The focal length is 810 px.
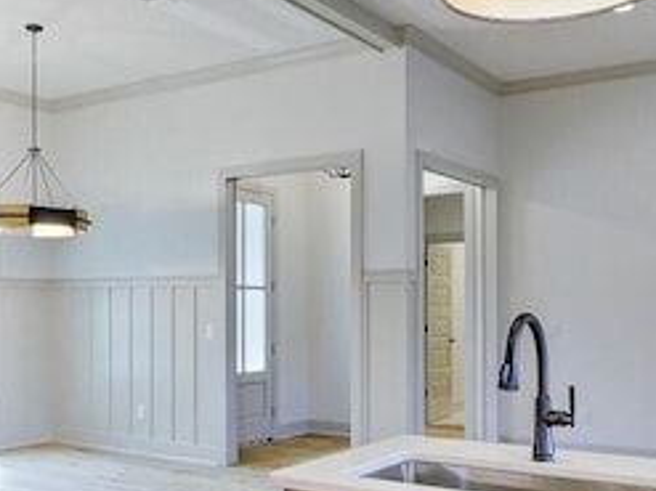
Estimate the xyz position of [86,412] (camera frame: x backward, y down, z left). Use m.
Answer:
(-7.52, 1.62, 2.33)

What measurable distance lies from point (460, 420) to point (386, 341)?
3862 mm

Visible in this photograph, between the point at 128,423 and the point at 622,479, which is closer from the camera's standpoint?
the point at 622,479

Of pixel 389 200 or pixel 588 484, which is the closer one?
pixel 588 484

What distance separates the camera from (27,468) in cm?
638

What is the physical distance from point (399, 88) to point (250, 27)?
45.1 inches

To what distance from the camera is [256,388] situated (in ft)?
25.4

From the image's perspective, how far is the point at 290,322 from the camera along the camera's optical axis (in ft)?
27.5

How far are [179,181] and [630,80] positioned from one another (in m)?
3.84

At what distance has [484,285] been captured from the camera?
7.22 m

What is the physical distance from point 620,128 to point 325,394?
3841 millimetres

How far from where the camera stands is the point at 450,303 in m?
10.9

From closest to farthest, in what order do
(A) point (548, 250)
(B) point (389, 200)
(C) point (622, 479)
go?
(C) point (622, 479) < (B) point (389, 200) < (A) point (548, 250)

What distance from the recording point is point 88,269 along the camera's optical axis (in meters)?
7.61

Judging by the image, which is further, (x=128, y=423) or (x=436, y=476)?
(x=128, y=423)

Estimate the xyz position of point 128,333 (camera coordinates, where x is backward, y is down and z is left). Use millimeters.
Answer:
(-7300, 821, 1835)

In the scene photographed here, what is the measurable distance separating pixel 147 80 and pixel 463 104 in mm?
2713

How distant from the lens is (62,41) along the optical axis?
6173mm

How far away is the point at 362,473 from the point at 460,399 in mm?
8997

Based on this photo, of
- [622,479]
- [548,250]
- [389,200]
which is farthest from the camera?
[548,250]

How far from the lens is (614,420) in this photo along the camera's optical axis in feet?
22.0

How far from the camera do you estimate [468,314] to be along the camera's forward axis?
7.17m

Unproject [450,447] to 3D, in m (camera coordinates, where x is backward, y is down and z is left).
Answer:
(-2.27, 0.58, -0.35)
